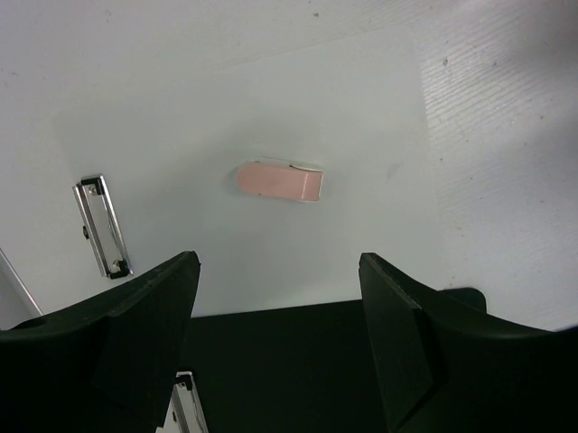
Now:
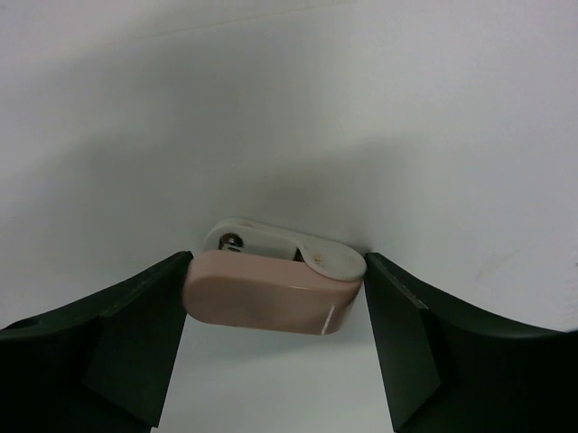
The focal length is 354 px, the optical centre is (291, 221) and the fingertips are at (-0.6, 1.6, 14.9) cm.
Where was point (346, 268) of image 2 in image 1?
[314, 168]
